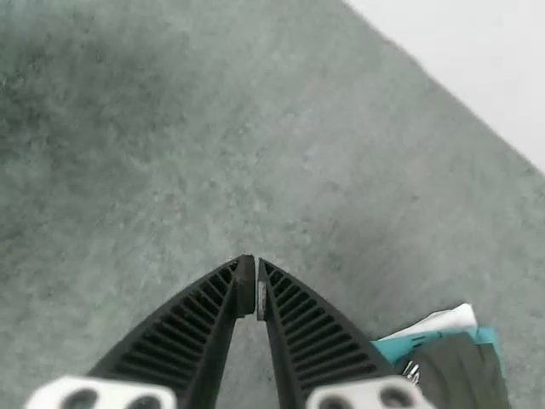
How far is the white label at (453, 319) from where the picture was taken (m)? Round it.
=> Roughly 0.39 m.
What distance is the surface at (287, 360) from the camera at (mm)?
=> 88 mm or so.
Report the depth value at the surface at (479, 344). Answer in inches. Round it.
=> About 14 in.
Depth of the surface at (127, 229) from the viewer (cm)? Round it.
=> I'd say 32 cm.
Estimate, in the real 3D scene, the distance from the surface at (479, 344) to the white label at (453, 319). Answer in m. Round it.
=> Looks like 0.04 m.
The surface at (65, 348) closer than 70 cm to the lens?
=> yes
